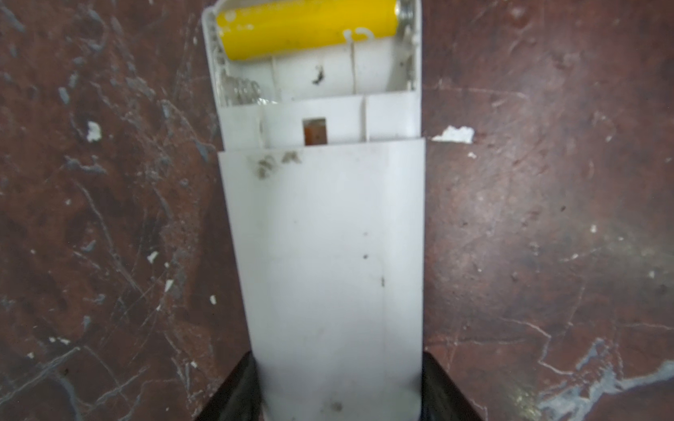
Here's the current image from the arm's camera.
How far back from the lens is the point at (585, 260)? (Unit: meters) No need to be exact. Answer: The camera is 0.08 meters from the point at (585, 260).
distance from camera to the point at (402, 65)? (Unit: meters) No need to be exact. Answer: 0.07 meters.
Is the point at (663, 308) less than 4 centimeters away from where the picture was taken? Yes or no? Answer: no
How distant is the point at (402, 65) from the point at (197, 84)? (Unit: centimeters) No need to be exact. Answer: The distance is about 6 centimeters.
